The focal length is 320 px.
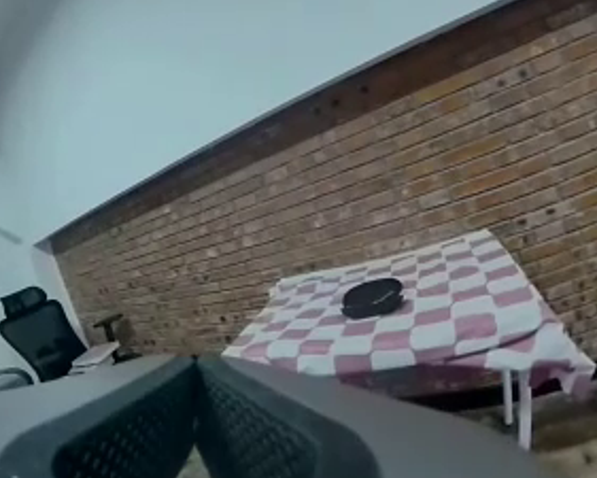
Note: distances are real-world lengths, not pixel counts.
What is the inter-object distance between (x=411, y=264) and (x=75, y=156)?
6.012ft

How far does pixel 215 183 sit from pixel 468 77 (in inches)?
43.72

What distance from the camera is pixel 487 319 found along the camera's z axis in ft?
2.111

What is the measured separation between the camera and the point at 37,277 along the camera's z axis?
2034 millimetres

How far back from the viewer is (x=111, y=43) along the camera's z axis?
1262mm

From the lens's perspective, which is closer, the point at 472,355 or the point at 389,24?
the point at 472,355

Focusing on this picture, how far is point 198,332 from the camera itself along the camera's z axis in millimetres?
1728

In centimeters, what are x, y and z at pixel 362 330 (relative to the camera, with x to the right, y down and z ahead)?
(15.9, 22.2, 80.8)

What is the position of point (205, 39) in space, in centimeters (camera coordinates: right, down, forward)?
(-34.6, -81.9, 112.3)

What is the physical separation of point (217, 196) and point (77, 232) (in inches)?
50.34

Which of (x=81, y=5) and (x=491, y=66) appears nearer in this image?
(x=491, y=66)

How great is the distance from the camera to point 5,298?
150.1 cm

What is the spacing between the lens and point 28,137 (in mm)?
1688

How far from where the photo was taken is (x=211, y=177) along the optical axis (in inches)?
56.88

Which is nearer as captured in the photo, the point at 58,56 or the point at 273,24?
the point at 273,24

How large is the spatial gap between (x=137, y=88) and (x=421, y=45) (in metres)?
1.241

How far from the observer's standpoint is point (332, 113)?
1202 millimetres

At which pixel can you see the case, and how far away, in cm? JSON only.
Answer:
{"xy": [372, 296], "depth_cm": 88.8}
